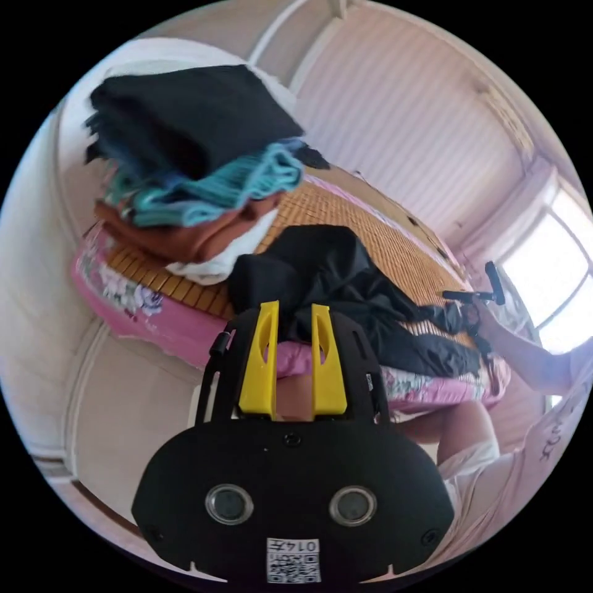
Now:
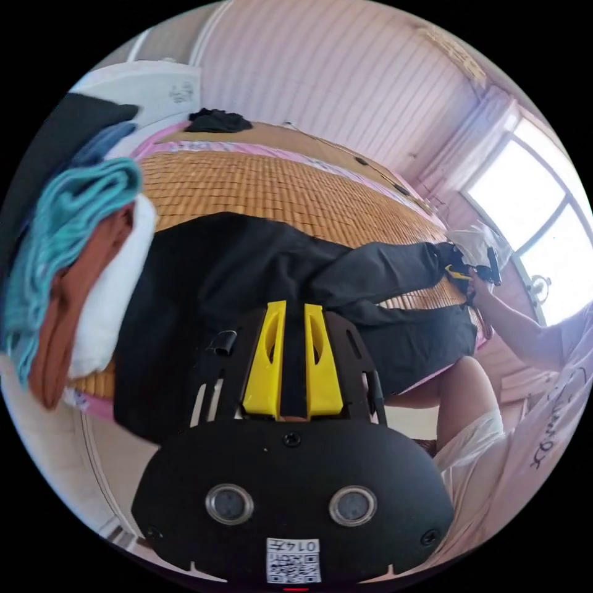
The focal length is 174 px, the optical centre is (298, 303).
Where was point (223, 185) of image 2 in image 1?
[314, 209]
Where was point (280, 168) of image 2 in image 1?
[353, 210]
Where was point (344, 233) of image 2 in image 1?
[394, 272]
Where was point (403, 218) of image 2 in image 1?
[439, 277]
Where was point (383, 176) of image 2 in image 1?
[429, 238]
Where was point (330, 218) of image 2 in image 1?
[385, 259]
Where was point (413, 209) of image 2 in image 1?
[449, 272]
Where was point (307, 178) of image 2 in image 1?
[371, 224]
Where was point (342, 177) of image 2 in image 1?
[396, 230]
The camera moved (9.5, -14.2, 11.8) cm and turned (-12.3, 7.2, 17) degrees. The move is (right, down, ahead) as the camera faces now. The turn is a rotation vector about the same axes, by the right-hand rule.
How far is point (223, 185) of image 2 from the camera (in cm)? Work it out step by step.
Same point in image 1: (314, 209)
Lens distortion: too large to triangulate
Depth by eye ≈ 47.6 cm
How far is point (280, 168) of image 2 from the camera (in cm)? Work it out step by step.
Same point in image 1: (353, 210)
Lens distortion: too large to triangulate
Depth by eye ≈ 66.3 cm
